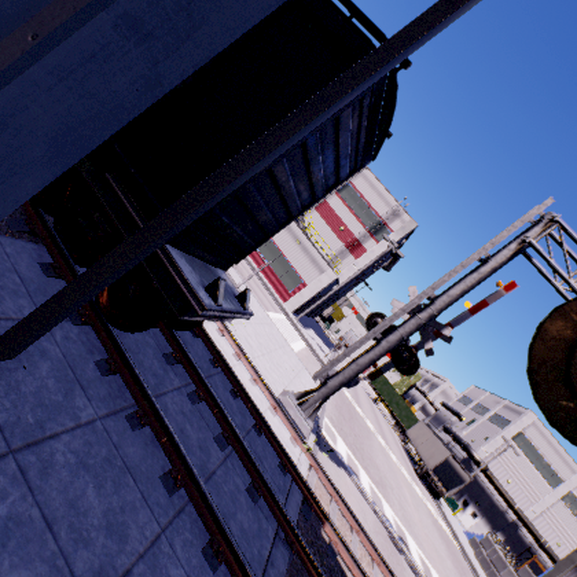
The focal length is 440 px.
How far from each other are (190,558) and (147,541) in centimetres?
64

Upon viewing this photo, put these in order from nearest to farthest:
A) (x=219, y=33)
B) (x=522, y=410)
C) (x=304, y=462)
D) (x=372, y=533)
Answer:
(x=219, y=33) → (x=304, y=462) → (x=372, y=533) → (x=522, y=410)

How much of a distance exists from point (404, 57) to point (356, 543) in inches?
398

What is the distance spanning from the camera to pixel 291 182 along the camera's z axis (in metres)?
6.20

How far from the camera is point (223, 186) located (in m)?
3.71

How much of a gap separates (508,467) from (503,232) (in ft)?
179

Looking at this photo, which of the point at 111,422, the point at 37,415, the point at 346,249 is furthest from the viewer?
the point at 346,249

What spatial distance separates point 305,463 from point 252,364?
258 centimetres

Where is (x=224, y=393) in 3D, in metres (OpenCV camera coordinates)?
(-1.26, 1.98, 8.72)

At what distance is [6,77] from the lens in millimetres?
2246

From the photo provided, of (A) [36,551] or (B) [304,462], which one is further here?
(B) [304,462]

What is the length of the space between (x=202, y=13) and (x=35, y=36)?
1.04 metres

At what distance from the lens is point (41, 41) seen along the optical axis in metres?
2.22

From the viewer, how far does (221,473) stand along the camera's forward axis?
6442 mm

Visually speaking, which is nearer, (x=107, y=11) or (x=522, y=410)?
(x=107, y=11)

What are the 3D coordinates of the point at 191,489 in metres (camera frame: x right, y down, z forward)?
(-1.12, 2.25, 5.24)

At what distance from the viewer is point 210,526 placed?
16.9 feet

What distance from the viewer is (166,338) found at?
759 centimetres

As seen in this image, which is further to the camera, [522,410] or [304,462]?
[522,410]

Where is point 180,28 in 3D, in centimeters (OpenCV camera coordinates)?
(-71, -171, 268)

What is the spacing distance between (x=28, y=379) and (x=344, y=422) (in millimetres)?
21118

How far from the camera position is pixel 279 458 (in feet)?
29.8

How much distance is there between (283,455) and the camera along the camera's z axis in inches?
360
